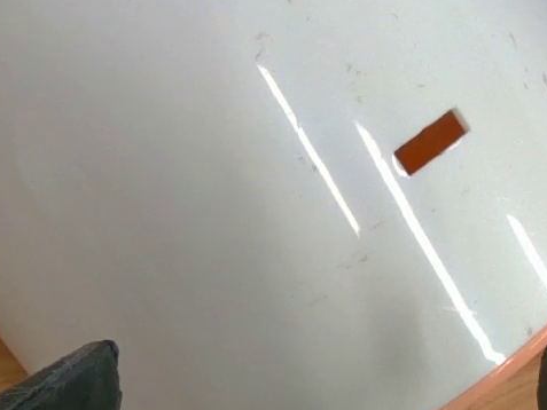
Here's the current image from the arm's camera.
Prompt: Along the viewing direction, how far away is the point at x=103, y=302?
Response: It's about 8 inches away.

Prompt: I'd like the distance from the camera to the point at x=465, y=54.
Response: About 8 inches from the camera.

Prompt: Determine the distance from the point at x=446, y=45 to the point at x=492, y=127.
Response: Roughly 1 inch.

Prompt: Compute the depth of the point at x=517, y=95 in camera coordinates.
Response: Estimated at 8 inches.

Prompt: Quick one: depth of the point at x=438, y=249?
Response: Estimated at 7 inches.

